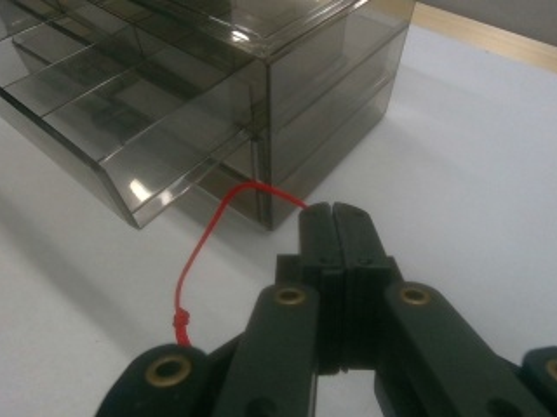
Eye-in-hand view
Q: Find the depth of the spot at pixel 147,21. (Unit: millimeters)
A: The spot at pixel 147,21 appears at a camera distance of 165 millimeters.
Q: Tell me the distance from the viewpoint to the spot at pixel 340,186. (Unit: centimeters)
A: The spot at pixel 340,186 has a depth from the camera of 23.5 centimeters.
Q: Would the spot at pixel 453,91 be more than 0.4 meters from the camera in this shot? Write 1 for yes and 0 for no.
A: 0
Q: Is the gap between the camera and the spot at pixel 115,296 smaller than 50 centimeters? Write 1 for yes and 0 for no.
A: 1
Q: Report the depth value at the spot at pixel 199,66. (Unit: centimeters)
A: The spot at pixel 199,66 sits 16.0 centimeters from the camera.
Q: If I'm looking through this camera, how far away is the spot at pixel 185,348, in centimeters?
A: The spot at pixel 185,348 appears at a camera distance of 6.1 centimeters.
